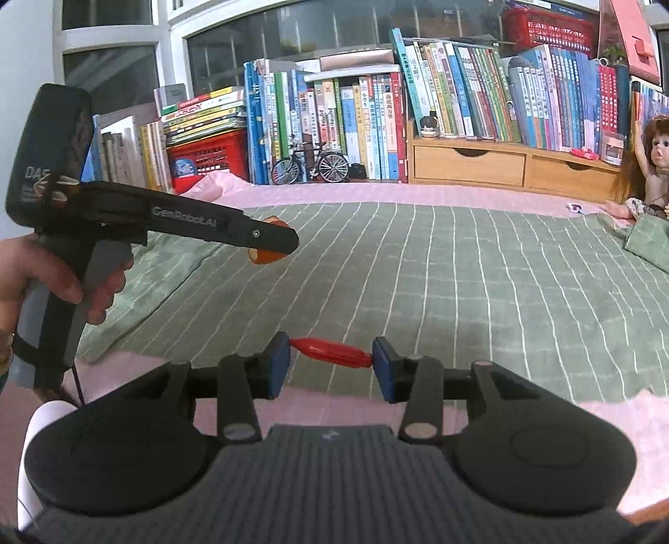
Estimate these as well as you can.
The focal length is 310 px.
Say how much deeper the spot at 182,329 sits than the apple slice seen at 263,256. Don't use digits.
five centimetres
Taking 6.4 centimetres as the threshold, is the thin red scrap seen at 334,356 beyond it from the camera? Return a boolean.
true
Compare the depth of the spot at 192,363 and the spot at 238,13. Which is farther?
the spot at 238,13
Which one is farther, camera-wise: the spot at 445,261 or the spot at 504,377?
the spot at 445,261
